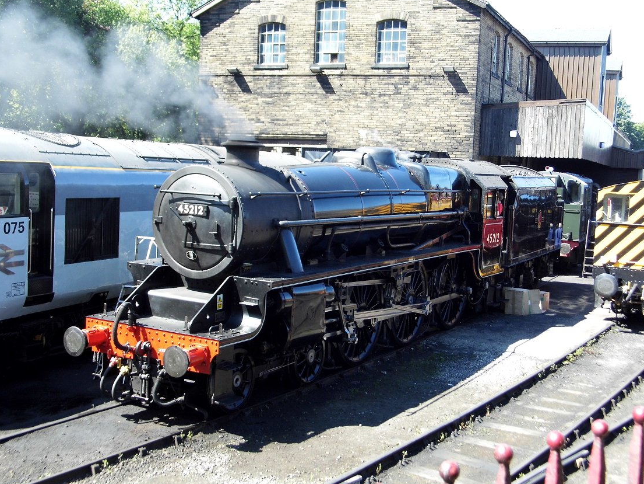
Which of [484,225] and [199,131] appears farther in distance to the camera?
[199,131]

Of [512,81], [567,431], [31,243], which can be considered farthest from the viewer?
[512,81]

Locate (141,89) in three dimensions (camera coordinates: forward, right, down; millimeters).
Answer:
(19889, -5637, -4764)

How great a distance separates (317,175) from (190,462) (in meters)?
3.72

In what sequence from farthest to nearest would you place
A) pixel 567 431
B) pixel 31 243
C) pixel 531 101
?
1. pixel 531 101
2. pixel 31 243
3. pixel 567 431

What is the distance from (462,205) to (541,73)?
19713 mm

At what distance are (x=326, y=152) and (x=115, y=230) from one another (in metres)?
3.20

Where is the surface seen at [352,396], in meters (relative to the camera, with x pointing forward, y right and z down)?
(7.53, 0.36, 1.81)

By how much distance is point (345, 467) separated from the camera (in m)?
5.62

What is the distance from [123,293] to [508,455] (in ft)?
15.9

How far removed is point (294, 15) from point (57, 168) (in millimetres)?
12978

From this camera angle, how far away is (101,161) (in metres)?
8.86

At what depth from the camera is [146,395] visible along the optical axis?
21.5ft

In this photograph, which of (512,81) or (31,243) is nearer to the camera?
(31,243)

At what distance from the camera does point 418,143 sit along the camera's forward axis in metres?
18.6

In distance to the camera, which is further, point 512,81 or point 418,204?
point 512,81

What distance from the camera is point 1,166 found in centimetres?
752

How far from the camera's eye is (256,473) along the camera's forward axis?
5510 millimetres

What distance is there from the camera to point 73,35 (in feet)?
59.8

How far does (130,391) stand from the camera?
6.78m

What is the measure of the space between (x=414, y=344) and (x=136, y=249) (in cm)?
440

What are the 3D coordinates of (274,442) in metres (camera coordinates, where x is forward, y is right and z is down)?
(6.17, -0.46, 1.93)

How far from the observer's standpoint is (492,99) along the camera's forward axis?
64.6ft
